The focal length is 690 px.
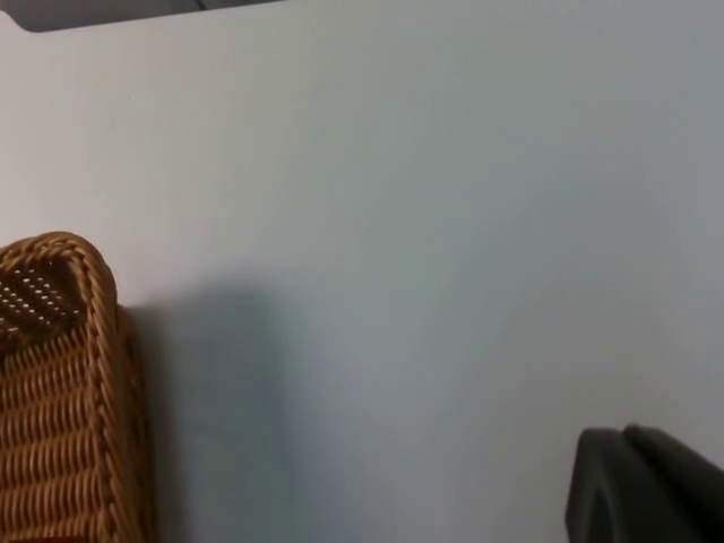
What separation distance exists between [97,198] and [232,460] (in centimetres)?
21.6

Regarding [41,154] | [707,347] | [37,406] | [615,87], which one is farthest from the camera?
[41,154]

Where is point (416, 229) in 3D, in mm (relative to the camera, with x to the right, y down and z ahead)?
(32, -36, 395)

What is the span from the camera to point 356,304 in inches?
15.52

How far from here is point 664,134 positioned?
363mm

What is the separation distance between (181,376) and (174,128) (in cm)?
17.7

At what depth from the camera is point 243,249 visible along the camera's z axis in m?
0.43

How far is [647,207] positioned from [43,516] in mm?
376

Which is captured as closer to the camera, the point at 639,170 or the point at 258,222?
the point at 639,170

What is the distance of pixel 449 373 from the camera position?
36.4 centimetres

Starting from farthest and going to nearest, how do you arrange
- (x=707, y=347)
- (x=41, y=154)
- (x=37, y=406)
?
(x=41, y=154)
(x=37, y=406)
(x=707, y=347)

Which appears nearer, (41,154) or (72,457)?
(72,457)

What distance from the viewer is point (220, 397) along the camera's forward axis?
1.332 feet

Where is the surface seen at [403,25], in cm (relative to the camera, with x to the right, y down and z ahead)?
(2.7, -16.9, 44.0)

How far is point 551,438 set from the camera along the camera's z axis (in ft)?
1.11

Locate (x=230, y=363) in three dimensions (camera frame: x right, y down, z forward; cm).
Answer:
(-7.8, 4.3, 41.1)

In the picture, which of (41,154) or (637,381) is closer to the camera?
(637,381)

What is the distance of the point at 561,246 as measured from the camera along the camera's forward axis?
0.36 m

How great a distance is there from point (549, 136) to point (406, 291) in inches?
4.59

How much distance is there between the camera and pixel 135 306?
44.5 centimetres

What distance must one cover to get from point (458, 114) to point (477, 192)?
0.05 meters

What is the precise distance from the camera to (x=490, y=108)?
15.84 inches

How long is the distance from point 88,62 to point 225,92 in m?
0.13
